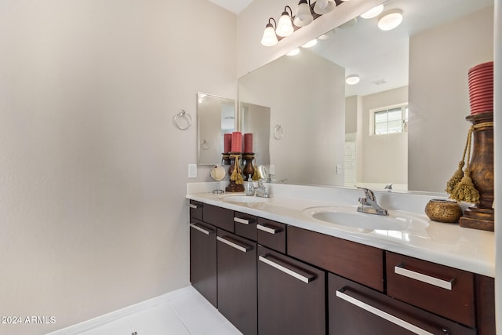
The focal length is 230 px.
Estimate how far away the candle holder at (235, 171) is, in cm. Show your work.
Opposite edges: (234, 154), (234, 192)
Physical span ≈ 34.7 cm
Span in the image = 192 − 154 = 38 px
Distance = focal length × physical span ÷ span in the image = 230 × 34.7 ÷ 38 = 210.0 cm
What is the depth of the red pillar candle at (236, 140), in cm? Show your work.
Opposite edges: (237, 131), (236, 152)
Physical span ≈ 19.5 cm
Span in the image = √((237 − 236)² + (152 − 131)²) = 21 px
Distance = focal length × physical span ÷ span in the image = 230 × 19.5 ÷ 21 = 213.6 cm
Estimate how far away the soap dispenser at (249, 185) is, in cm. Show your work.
Opposite edges: (249, 174), (252, 195)
Physical span ≈ 17.7 cm
Span in the image = √((252 − 249)² + (195 − 174)²) = 21 px
Distance = focal length × physical span ÷ span in the image = 230 × 17.7 ÷ 21 = 193.9 cm
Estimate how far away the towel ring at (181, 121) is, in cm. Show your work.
Opposite edges: (177, 113), (189, 128)
Physical span ≈ 16.0 cm
Span in the image = √((189 − 177)² + (128 − 113)²) = 19 px
Distance = focal length × physical span ÷ span in the image = 230 × 16.0 ÷ 19 = 193.7 cm
